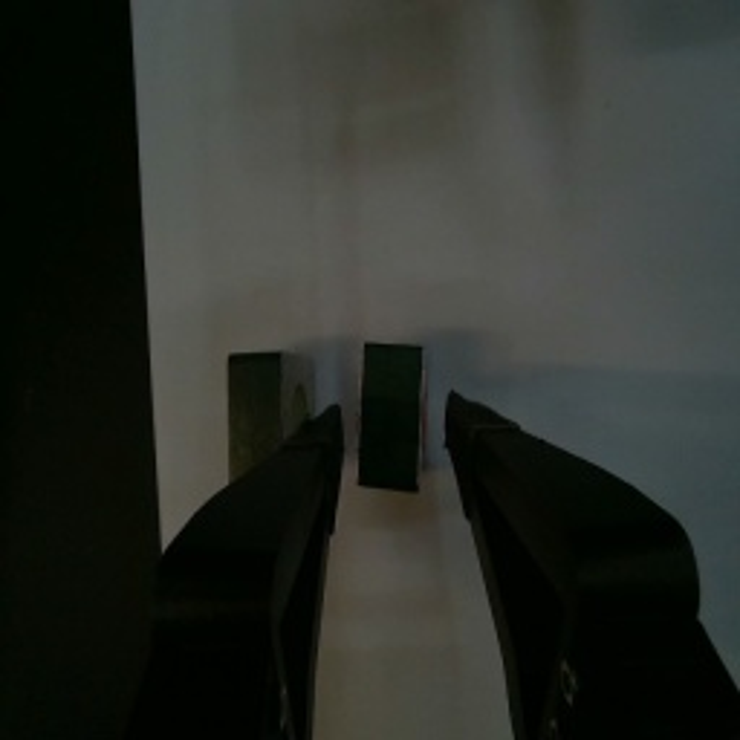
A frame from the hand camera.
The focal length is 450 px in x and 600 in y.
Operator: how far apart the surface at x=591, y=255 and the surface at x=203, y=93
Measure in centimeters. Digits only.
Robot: 16.9
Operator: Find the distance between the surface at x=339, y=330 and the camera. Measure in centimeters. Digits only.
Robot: 18.5
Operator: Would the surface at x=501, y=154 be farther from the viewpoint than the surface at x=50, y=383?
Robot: no
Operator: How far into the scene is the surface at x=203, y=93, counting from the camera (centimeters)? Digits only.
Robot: 19.6
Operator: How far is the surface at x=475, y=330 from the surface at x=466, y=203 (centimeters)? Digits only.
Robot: 3.8
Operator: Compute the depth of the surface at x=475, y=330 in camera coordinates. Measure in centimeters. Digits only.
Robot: 17.7
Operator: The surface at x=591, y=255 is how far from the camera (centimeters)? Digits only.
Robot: 17.1
